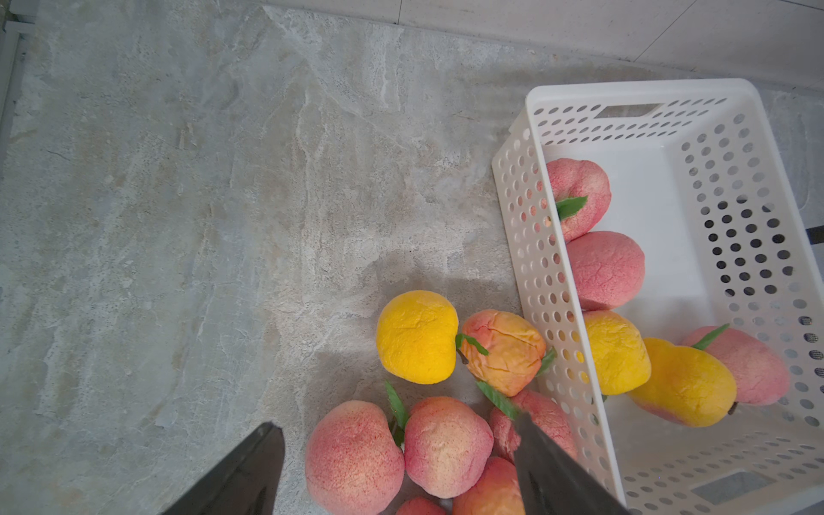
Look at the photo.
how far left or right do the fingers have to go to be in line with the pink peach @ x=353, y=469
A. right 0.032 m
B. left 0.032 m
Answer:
B
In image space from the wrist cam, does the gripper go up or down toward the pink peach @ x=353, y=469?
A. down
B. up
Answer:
A
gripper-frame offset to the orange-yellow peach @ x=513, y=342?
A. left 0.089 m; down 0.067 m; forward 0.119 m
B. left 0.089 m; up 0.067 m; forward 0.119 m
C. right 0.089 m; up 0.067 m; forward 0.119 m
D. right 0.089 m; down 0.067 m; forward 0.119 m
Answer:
D
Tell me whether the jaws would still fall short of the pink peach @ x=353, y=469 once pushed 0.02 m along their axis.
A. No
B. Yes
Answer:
B
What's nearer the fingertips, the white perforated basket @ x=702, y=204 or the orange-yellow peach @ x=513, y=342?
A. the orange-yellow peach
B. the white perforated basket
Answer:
A
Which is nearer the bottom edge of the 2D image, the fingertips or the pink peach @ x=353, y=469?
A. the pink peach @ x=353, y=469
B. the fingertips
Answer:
A
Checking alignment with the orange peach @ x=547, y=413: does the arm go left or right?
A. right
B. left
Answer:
A
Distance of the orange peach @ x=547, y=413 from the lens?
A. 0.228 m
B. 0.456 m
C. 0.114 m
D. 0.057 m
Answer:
A
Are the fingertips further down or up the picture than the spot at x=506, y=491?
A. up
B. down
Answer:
A
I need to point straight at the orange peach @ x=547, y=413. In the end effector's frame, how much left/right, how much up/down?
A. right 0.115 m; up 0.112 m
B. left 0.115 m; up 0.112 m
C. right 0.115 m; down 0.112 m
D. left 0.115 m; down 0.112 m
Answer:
C
